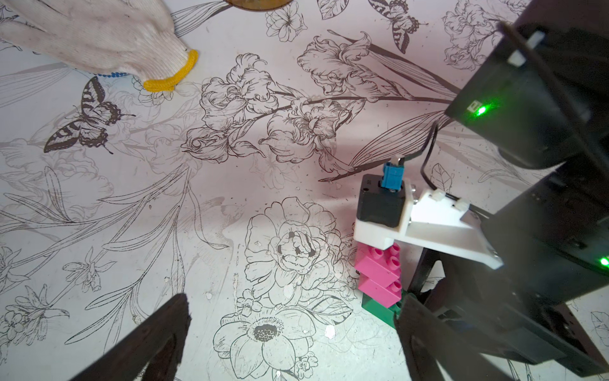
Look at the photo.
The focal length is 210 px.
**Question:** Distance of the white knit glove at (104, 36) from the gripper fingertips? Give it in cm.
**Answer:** 33.4 cm

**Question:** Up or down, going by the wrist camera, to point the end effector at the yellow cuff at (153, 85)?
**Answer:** up

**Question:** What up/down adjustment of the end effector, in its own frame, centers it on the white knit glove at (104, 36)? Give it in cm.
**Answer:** up: 12.1 cm

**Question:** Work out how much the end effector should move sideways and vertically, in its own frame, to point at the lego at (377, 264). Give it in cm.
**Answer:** right: 6.9 cm, then down: 4.7 cm

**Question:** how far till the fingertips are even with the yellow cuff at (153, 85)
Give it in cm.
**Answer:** 18.2 cm

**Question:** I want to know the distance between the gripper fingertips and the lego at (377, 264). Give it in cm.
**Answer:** 10.8 cm

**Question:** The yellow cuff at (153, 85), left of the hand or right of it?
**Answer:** left

